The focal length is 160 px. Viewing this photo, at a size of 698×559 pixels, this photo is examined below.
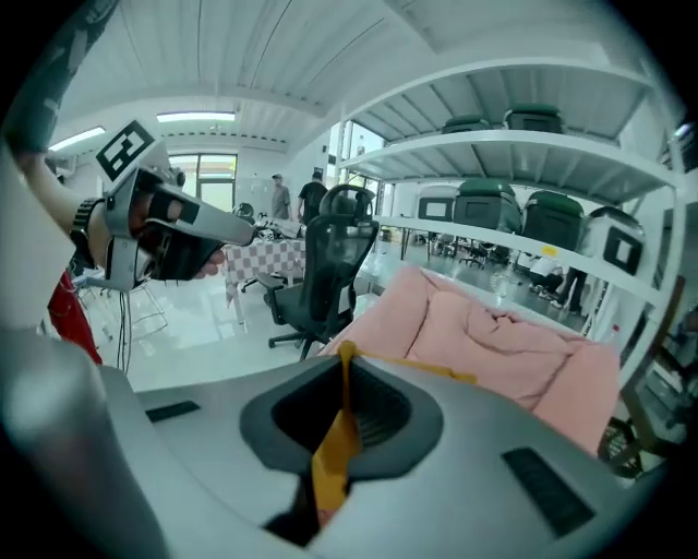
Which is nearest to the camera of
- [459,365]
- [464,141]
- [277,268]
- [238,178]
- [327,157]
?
[459,365]

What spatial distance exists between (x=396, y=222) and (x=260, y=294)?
201.4 centimetres

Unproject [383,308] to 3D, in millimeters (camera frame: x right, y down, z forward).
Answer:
(91, 87, 436)

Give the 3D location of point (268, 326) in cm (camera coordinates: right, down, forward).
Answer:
(-80.0, 49.9, 149.3)

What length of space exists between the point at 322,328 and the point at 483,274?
3.58 m

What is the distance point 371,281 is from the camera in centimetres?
108.0

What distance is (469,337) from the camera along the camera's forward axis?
1.057ft

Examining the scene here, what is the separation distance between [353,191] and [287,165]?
13.221 feet

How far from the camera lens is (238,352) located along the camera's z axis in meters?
1.14

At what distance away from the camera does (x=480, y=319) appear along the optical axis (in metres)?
0.32

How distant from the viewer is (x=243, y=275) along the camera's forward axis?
1260mm

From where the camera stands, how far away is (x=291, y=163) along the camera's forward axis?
354.9 cm

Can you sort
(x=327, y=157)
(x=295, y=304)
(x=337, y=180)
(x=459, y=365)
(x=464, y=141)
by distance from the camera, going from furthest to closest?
(x=327, y=157), (x=337, y=180), (x=295, y=304), (x=464, y=141), (x=459, y=365)

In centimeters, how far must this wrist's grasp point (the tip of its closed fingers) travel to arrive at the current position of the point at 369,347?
32.7

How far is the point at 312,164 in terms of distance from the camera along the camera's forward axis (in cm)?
381.4

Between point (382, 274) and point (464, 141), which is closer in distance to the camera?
point (464, 141)

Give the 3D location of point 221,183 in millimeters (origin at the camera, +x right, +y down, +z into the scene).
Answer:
(-3079, -2228, 3059)

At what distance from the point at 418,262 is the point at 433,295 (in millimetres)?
3182

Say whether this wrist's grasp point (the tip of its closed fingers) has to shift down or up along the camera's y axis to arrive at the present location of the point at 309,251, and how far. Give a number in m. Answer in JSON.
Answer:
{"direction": "up", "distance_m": 0.155}

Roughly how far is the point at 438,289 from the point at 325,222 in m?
0.47

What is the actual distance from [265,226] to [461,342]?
173.6cm

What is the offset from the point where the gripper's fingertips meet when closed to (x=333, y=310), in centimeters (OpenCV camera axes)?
(-8.4, 13.2, 77.1)

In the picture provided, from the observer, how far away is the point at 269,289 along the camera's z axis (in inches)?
32.91

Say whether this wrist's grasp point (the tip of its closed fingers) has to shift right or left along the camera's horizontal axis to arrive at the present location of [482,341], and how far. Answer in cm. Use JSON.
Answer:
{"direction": "right", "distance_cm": 30.6}

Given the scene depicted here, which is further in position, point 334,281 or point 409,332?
point 334,281

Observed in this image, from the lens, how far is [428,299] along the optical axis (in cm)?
43.2
